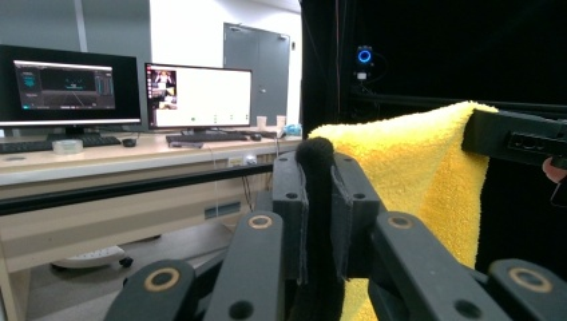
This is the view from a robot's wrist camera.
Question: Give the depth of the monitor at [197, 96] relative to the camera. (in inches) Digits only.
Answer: 66.4

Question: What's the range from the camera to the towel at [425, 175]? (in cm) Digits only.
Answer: 16.5

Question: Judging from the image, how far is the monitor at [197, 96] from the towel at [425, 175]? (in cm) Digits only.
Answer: 167.3

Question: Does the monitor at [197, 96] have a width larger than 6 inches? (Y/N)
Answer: Y

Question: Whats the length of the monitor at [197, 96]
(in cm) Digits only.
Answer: 60.7

